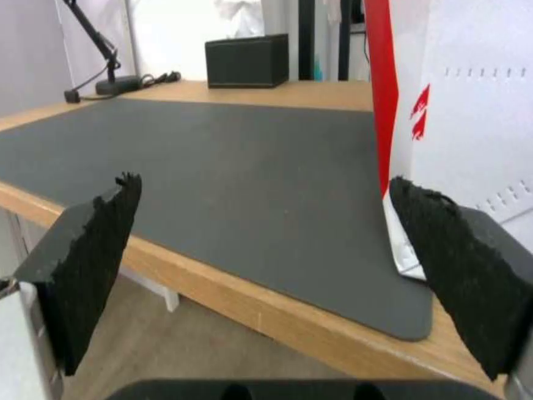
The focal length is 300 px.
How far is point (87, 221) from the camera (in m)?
0.090
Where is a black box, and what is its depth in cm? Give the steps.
Position in the image: (254, 62)
Edge pixels: (206, 66), (288, 59)
Size in the image = √((288 - 206)² + (66 - 59)²) = 82 px
Actual size ≈ 22.6 cm
Depth = focal length × actual size / size in the image = 300 × 22.6 / 82 = 82.7 cm
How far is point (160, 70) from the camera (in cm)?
111.3
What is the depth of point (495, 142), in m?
0.165
